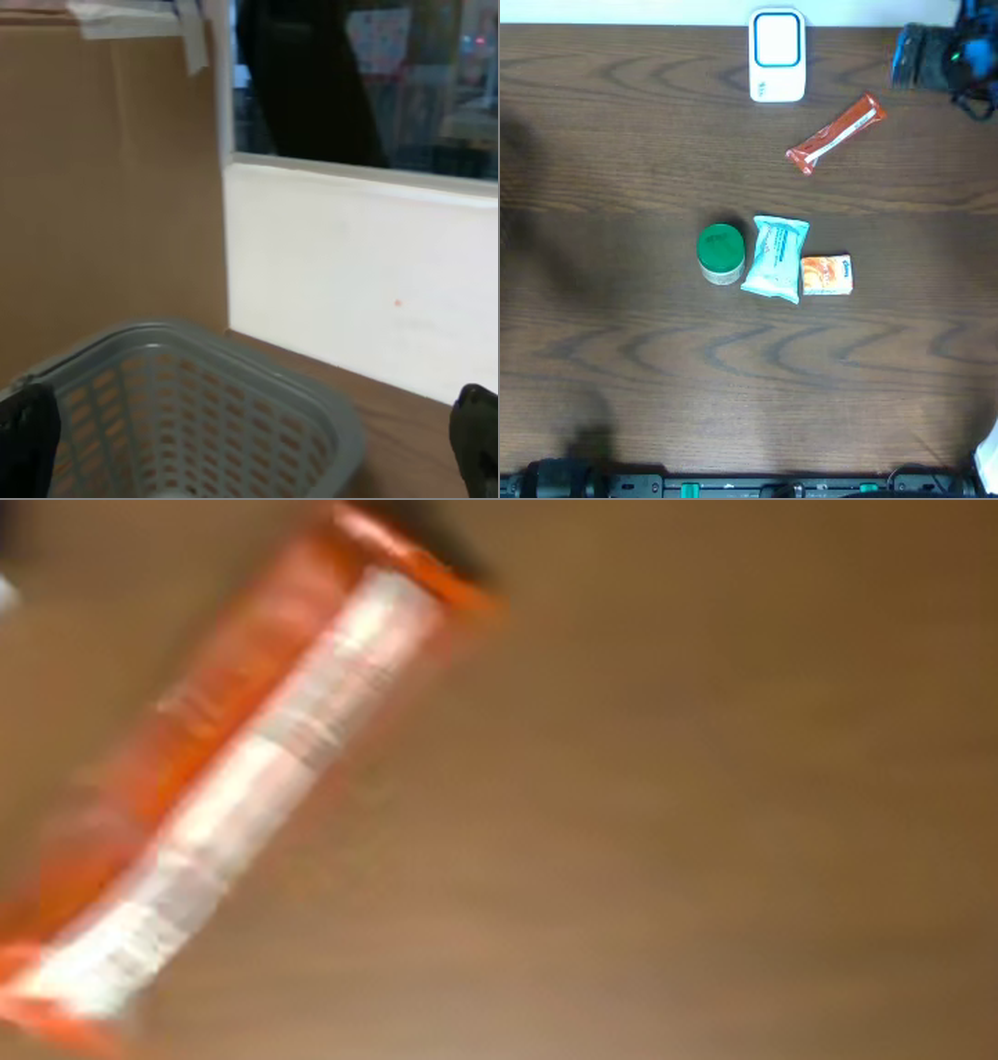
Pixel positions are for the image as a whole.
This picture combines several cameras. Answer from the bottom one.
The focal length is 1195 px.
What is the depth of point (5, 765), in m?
0.345
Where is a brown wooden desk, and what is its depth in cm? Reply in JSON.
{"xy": [875, 516], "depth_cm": 30.1}
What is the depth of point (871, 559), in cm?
30.0
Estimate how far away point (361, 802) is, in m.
0.321
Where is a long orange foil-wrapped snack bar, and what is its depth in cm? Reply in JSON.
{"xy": [211, 791], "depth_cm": 33.0}
